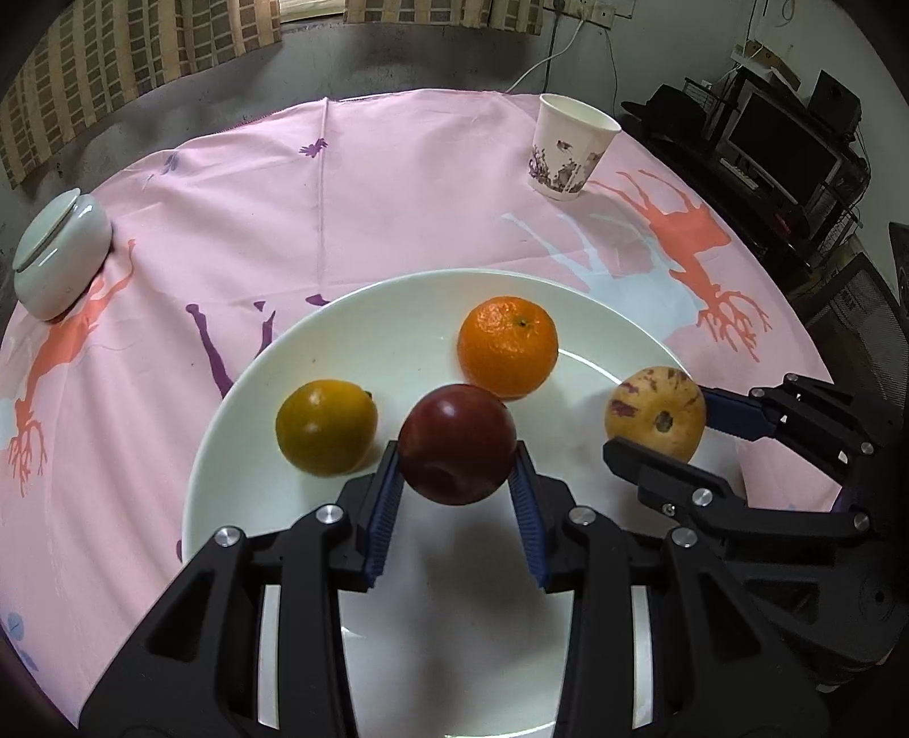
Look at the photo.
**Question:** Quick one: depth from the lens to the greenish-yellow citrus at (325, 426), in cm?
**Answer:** ~12.0 centimeters

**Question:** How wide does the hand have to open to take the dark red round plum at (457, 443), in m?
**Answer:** ~0.038 meters

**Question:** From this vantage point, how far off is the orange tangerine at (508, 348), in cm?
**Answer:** ~14.3 centimeters

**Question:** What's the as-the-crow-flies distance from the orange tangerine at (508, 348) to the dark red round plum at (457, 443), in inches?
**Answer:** ~2.2 inches

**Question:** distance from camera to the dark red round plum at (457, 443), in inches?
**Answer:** ~4.0 inches

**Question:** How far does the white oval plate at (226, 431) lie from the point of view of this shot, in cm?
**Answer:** ~12.0 centimeters

